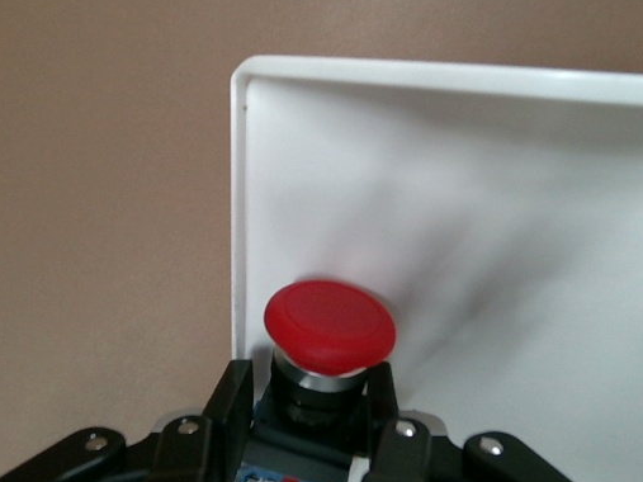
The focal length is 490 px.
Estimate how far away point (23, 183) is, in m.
0.321
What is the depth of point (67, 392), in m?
0.364
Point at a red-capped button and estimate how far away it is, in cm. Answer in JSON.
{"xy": [331, 327], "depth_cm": 13.1}
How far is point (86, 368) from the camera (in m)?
0.356
